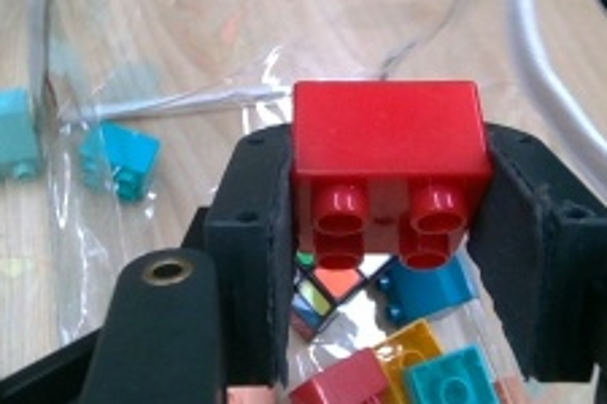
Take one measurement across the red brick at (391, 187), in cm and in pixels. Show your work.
Actual span ~ 3.0 cm
Edge pixels: (391, 82), (391, 254)
Span in the image = 254 - 82 = 172 px
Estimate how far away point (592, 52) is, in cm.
46.2
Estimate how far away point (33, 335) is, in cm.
24.7
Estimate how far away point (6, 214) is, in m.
0.27
